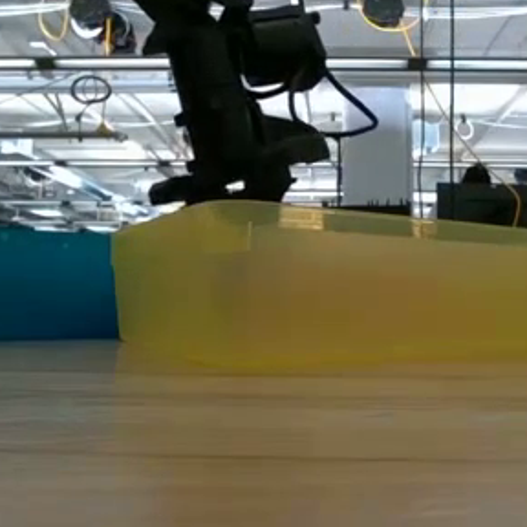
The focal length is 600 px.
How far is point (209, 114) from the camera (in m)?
0.493
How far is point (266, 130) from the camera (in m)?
0.520
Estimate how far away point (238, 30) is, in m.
0.516
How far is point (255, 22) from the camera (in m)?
0.519
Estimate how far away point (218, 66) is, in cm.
49.5
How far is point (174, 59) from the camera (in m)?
0.499
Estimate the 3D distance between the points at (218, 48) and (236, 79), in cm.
2.9
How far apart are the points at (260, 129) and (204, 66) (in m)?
0.070
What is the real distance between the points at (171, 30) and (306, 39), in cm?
11.5
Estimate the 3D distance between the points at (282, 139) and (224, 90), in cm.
8.7
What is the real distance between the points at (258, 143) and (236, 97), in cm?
6.4
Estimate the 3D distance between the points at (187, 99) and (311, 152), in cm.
12.1
